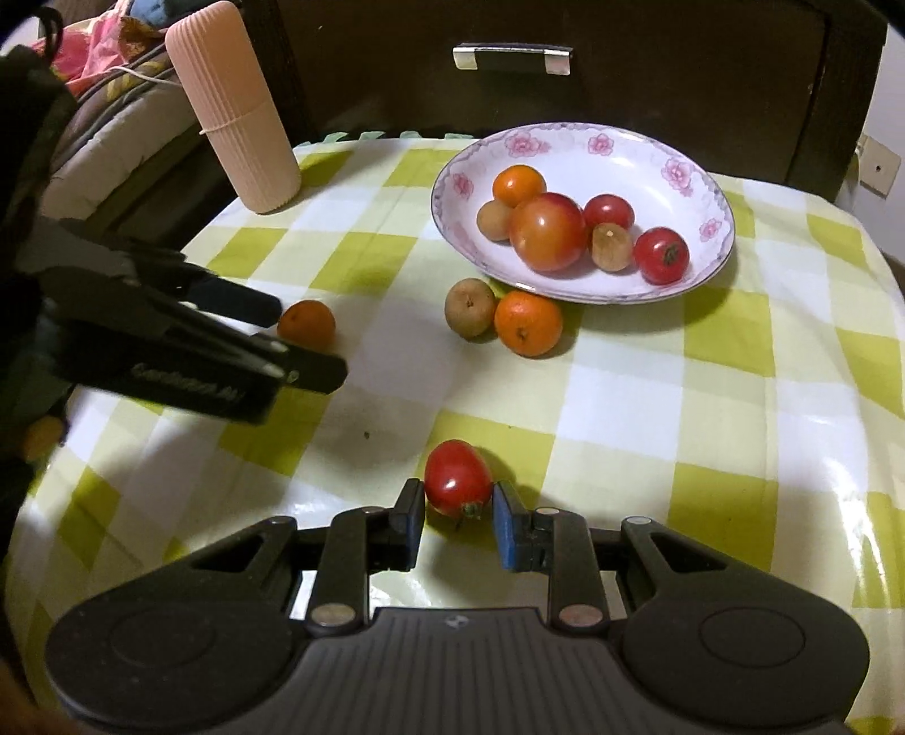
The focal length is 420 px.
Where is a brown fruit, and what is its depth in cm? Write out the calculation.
Location: (470, 308)
Endpoints: (462, 337), (477, 278)
Apparent size = √((477 − 462)² + (337 − 278)²) = 61 px
Actual size ≈ 3.1 cm
Depth = focal length × actual size ÷ apparent size = 420 × 3.1 ÷ 61 = 21.3 cm
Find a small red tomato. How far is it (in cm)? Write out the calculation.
Location: (457, 478)
Endpoints: (426, 462), (489, 499)
Apparent size = √((489 − 426)² + (499 − 462)²) = 73 px
Actual size ≈ 2.6 cm
Depth = focal length × actual size ÷ apparent size = 420 × 2.6 ÷ 73 = 15.0 cm
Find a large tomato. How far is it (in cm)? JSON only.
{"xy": [547, 239], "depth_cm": 20.2}
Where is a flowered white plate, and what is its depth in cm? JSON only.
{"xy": [566, 139], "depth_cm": 26.8}
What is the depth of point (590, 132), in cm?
26.1
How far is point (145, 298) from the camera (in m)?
0.10
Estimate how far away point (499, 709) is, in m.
0.04
